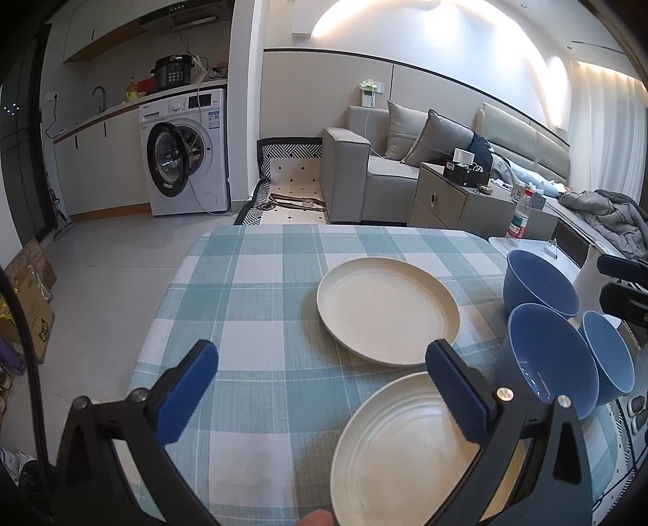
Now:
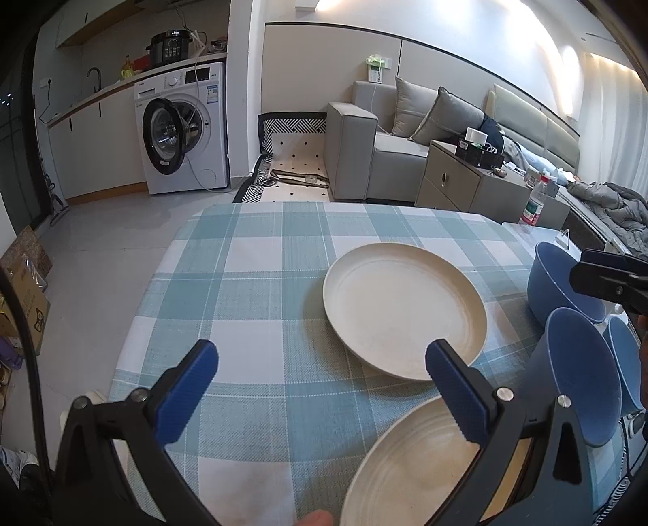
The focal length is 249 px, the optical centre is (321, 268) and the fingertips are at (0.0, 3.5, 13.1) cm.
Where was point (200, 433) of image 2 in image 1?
[213, 410]
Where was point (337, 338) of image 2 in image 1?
[329, 334]
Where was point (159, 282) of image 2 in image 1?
[176, 290]
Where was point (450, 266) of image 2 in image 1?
[429, 276]
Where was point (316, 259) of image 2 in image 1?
[311, 272]
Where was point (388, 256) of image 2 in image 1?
[374, 268]
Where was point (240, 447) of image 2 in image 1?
[247, 422]
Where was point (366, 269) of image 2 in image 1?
[354, 279]
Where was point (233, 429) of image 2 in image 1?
[241, 406]
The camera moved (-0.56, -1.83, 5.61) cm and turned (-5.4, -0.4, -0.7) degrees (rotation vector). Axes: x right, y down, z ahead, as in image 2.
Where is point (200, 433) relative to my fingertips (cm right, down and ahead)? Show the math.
In image 1: (213, 410)
Lens distortion: too large to triangulate
Depth by eye ≈ 15.6 cm
Right of the camera ≈ -10.2 cm
Down from the camera ≈ 13.9 cm
Offset = (right, down, depth) - fingertips = (-10.2, 13.9, 15.6) - (0.0, 3.5, 13.1) = (-10.2, 10.4, 2.5) cm
Would the fingertips close on that exact spot? no
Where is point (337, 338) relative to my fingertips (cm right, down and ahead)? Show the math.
In image 1: (329, 334)
Lens distortion: small
With the camera's turn undone = (329, 334) rotated by (5.4, 0.4, 0.7) degrees = (330, 310)
Disparity in y = 310 - 338 = -28 px
Pixels from centre = 310 - 268 = 42 px
Depth = (focal length × move down - pixels from centre × move ahead) / disparity = (249 × (-1.83) - 42 × 5.61) / (-28) = (-455.67 - 235.62) / (-28) = -691.29 / (-28) = 24.7 cm
Right of the camera ≈ 1.6 cm
Down from the camera ≈ 7.2 cm
Offset = (right, down, depth) - fingertips = (1.6, 7.2, 24.7) - (0.0, 3.5, 13.1) = (1.6, 3.7, 11.6) cm
Would the fingertips close on that exact spot? no
